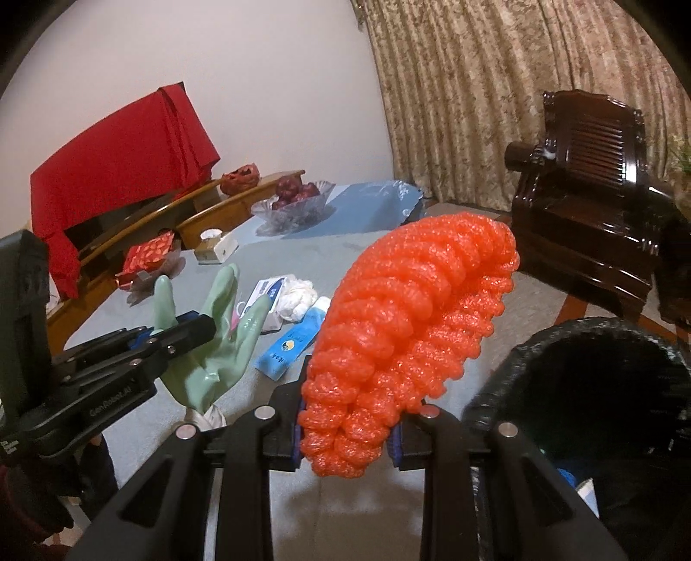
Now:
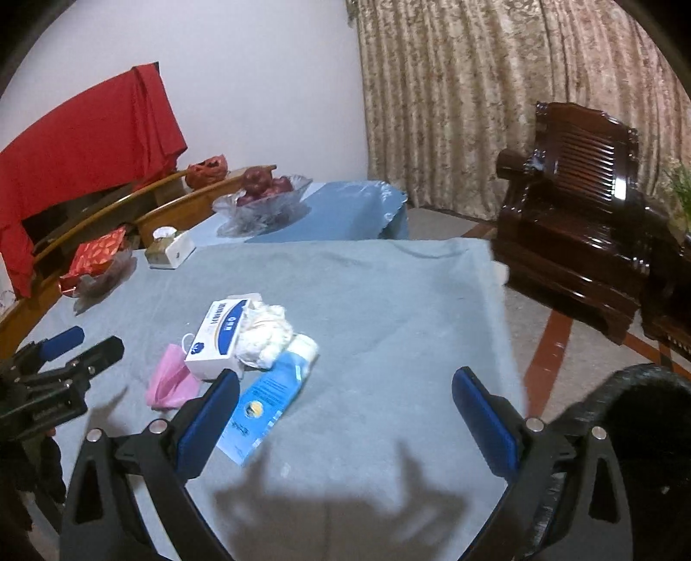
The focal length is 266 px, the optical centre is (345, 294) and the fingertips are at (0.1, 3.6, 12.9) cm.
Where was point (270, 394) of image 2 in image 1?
[300, 335]
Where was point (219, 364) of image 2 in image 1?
[264, 318]
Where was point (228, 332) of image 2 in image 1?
[271, 298]
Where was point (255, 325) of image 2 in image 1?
[290, 291]
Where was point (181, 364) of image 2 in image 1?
[236, 322]
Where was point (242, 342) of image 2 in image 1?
[281, 303]
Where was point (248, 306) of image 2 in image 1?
[285, 281]
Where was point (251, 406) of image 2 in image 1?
[286, 343]
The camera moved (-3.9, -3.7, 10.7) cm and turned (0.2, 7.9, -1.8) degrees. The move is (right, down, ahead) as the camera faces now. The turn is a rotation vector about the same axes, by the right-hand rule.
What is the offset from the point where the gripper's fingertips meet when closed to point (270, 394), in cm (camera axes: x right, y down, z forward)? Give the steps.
In image 1: (300, 335)
Lens distortion: too large to triangulate
Estimated depth ≈ 21.7 cm
Right of the camera ≈ -6.6 cm
Down from the camera ≈ 8.9 cm
Offset = (right, down, depth) - fingertips = (-6.6, 8.9, 21.7) - (0.1, 3.6, 12.9) = (-6.7, 5.3, 8.8) cm
Between the fingers? no
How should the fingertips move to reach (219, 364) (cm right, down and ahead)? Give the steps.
In image 1: (264, 318)
Lens distortion: too large to triangulate
Estimated depth ≈ 22.8 cm
Right of the camera ≈ -12.0 cm
Down from the camera ≈ 6.8 cm
Offset = (right, down, depth) - fingertips = (-12.0, 6.8, 22.8) - (0.1, 3.6, 12.9) = (-12.1, 3.2, 9.9) cm
Between the fingers? no
